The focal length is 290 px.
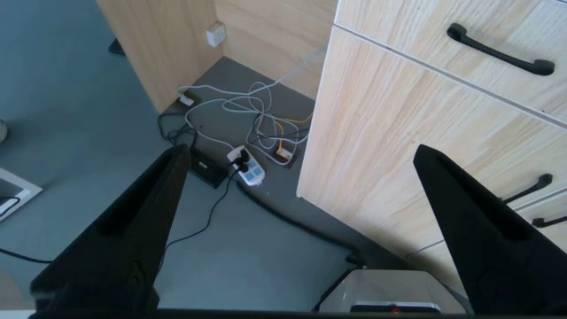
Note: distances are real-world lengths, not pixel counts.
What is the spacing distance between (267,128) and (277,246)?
468 millimetres

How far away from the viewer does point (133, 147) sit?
1.155 meters

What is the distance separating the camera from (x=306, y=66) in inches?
45.14

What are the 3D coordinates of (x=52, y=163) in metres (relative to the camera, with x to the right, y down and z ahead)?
(-0.871, 0.000, 1.105)

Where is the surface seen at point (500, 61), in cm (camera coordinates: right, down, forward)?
(27.6, -13.0, 37.9)

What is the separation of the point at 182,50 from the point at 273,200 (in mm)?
676

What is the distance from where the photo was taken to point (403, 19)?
40.2 cm

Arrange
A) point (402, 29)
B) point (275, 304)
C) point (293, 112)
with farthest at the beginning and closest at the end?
point (293, 112) > point (275, 304) > point (402, 29)

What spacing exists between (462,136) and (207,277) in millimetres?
827

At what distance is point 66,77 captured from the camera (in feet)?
4.231

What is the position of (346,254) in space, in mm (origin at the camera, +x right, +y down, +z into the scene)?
(212, 312, 1013)

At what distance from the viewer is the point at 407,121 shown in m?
0.536

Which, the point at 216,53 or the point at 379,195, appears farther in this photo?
the point at 216,53

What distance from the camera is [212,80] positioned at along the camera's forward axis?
1297 mm

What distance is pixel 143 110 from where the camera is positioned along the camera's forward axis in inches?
48.57

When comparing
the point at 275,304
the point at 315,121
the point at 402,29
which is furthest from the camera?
the point at 275,304

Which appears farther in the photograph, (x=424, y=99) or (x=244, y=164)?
(x=244, y=164)

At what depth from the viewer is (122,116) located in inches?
47.81

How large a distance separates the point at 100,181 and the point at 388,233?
40.21 inches

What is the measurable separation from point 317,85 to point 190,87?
547 millimetres

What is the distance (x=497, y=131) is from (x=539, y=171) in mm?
99

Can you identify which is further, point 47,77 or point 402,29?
point 47,77

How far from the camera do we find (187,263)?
3.198 ft
